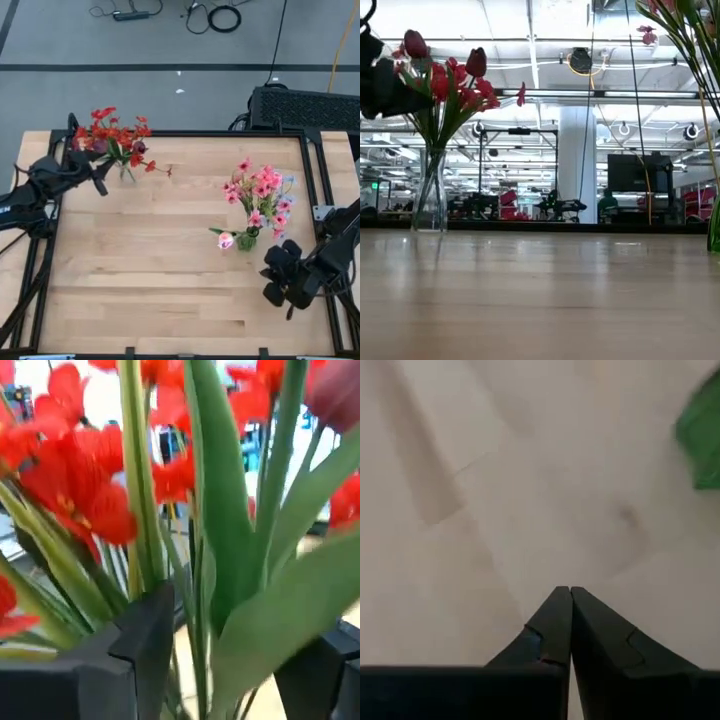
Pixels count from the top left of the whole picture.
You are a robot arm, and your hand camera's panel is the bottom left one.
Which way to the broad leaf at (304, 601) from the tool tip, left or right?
right
